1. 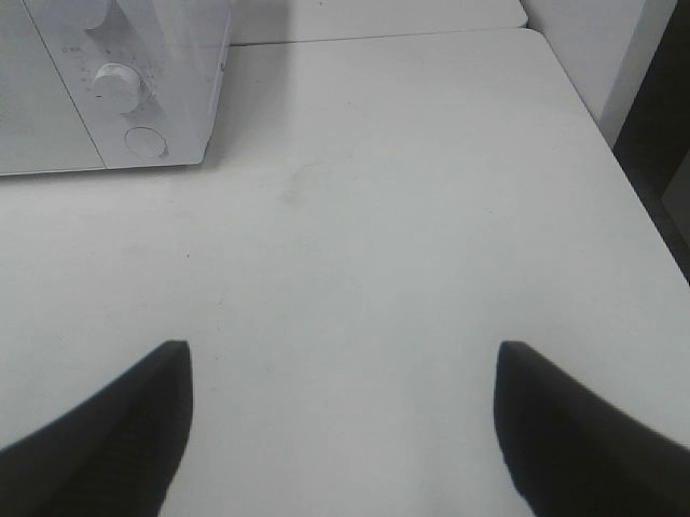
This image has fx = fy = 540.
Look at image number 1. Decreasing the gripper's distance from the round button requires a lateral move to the left.
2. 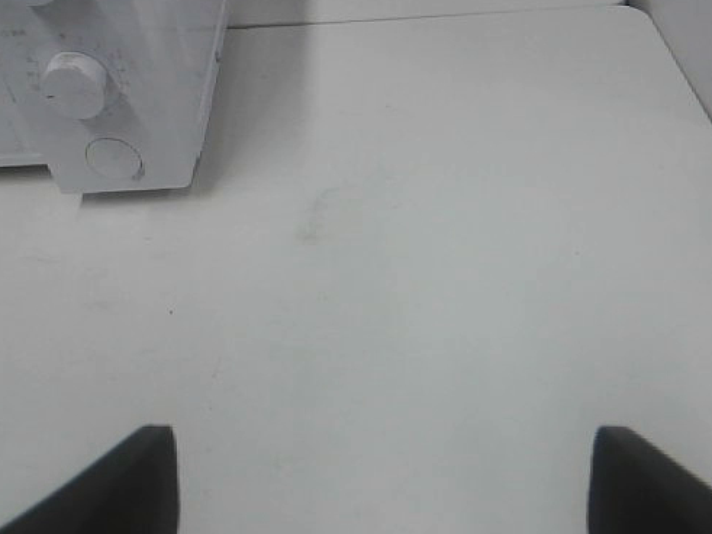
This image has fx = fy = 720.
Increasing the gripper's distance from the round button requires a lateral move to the right.
